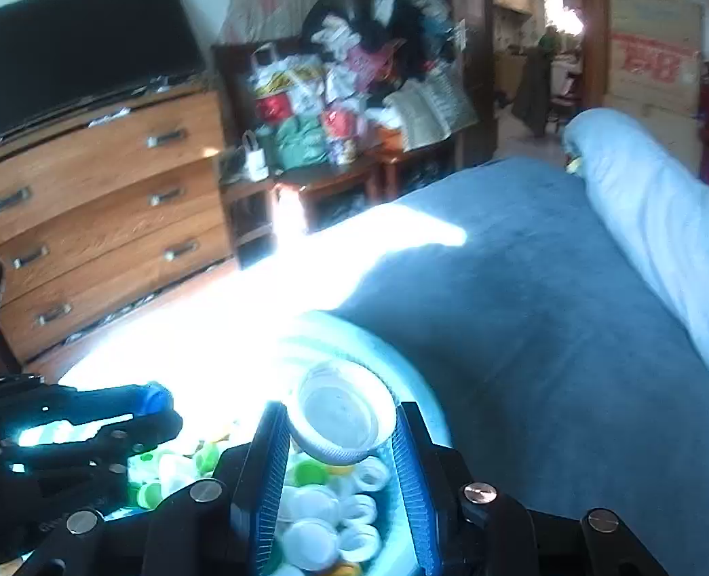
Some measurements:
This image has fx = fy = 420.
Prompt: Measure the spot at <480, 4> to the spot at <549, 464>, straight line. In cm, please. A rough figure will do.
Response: Roughly 241 centimeters

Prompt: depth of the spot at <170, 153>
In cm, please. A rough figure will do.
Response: Roughly 93 centimeters

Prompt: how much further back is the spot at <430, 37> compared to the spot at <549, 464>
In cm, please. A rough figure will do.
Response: Roughly 135 centimeters

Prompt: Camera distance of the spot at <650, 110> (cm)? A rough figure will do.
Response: Roughly 111 centimeters

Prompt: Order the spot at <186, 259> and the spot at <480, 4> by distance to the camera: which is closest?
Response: The spot at <186, 259>

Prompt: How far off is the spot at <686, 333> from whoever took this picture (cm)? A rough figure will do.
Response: Roughly 50 centimeters

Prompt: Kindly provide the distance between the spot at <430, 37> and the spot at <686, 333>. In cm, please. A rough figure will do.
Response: Roughly 175 centimeters

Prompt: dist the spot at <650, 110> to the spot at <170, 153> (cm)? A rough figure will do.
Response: Roughly 157 centimeters

